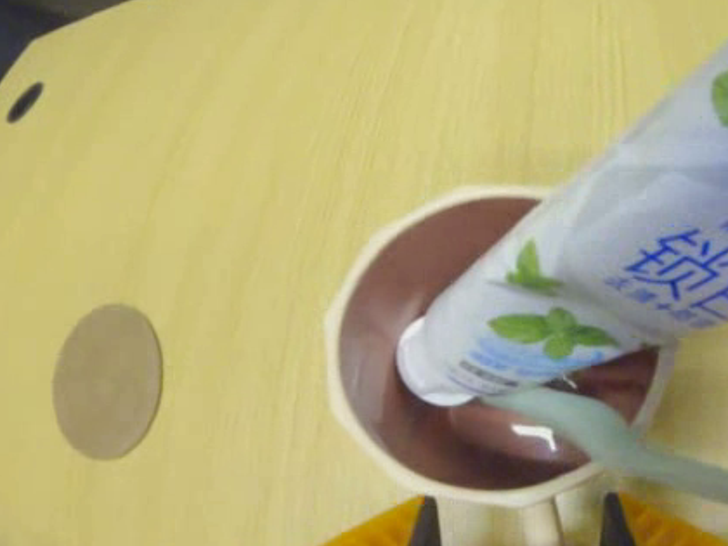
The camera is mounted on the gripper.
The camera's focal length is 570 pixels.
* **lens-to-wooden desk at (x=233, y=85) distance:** 33 cm.
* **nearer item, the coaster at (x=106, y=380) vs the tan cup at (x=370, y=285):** The tan cup.
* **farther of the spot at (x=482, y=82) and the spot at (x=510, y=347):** The spot at (x=482, y=82).
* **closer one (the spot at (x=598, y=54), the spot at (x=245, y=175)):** The spot at (x=598, y=54).
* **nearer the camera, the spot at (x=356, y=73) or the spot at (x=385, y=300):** The spot at (x=385, y=300).
